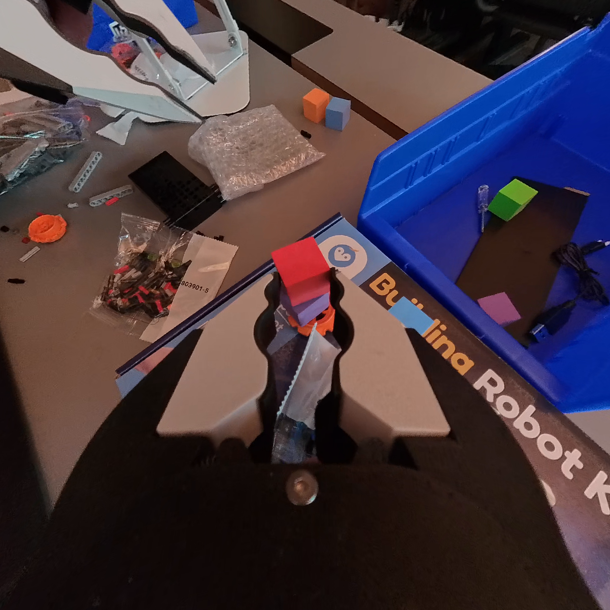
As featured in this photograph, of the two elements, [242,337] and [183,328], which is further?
[183,328]

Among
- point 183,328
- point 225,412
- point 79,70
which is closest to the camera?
point 225,412

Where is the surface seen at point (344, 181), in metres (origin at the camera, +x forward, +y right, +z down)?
(0.326, 0.049, -0.151)

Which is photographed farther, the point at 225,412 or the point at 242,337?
the point at 242,337

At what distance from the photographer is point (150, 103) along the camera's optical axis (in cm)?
15.5

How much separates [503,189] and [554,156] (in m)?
0.117

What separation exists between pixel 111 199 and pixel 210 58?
0.950 feet

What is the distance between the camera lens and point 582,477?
0.507 ft

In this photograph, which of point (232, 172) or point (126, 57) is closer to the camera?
point (232, 172)

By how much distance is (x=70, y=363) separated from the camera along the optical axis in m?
0.267

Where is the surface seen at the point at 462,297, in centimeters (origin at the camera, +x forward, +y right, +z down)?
(20.8, 12.1, -0.6)

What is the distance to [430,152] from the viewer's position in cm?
23.0

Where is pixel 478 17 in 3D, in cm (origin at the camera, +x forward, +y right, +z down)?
(143.8, 94.7, -156.4)

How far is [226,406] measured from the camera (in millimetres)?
68

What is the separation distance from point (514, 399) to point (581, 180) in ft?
0.945

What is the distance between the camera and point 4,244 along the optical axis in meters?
0.333

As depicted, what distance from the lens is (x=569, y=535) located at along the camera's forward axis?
14.6cm

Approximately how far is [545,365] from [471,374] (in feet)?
0.342

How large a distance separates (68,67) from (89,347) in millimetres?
234

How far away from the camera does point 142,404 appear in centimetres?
6.8

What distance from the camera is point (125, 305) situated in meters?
0.281

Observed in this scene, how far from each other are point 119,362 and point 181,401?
24.7 cm

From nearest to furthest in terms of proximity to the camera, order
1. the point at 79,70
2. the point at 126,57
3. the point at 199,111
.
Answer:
the point at 79,70, the point at 199,111, the point at 126,57
